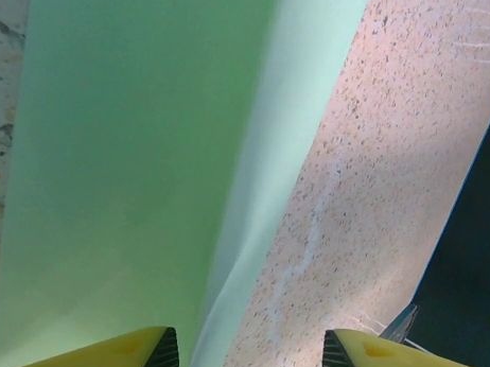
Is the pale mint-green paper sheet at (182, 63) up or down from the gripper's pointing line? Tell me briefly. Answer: The gripper should go up.
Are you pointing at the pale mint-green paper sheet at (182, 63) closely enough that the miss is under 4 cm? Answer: Nope
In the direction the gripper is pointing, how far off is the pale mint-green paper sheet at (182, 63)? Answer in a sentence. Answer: Projected onto the approach axis, the distance from the fingertips to the pale mint-green paper sheet at (182, 63) comes to 3.4 cm.
